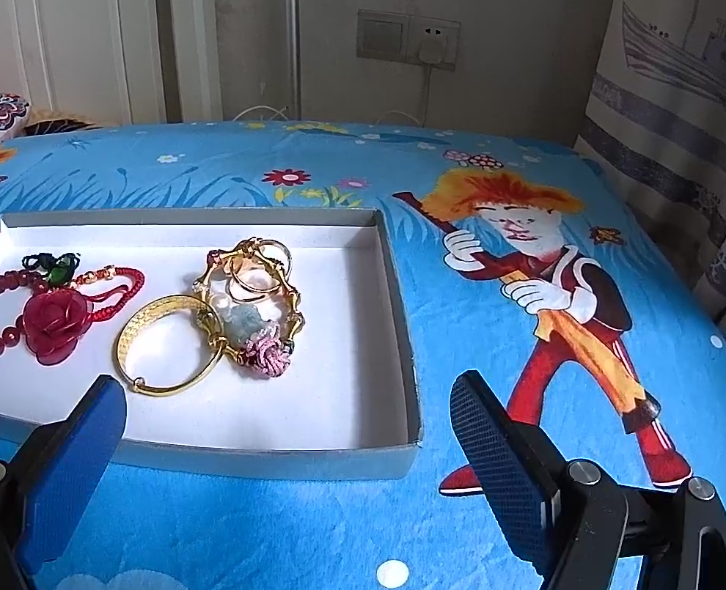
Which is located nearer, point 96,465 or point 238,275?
point 96,465

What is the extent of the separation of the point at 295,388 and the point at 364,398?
0.111 feet

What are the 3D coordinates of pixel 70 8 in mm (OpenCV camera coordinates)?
(-578, -588, 642)

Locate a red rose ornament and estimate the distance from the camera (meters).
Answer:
[56, 327], 0.204 meters

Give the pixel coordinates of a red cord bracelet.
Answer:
(126, 287)

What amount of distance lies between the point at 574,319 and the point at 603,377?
48 millimetres

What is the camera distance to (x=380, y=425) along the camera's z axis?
20.6 cm

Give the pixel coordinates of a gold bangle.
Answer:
(170, 353)

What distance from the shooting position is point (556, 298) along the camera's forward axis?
290 millimetres

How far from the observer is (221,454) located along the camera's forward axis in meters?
0.160

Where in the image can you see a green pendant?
(56, 267)

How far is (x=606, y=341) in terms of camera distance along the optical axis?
0.262m

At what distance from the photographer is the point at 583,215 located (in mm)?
383

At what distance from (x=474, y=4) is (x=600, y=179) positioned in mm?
399

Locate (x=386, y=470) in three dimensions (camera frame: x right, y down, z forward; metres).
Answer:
(0.012, 0.074, 0.181)

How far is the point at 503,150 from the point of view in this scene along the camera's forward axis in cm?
47.6

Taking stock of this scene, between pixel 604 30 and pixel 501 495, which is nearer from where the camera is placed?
pixel 501 495

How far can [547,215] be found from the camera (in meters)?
0.373

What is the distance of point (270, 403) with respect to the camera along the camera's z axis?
21.0 centimetres

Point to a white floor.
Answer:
(275,415)

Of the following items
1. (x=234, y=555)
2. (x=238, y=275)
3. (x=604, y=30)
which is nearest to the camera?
(x=234, y=555)

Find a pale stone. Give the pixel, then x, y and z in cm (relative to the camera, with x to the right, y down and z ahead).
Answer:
(242, 319), at (-6.2, 1.3, 22.7)

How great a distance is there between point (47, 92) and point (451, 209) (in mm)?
969
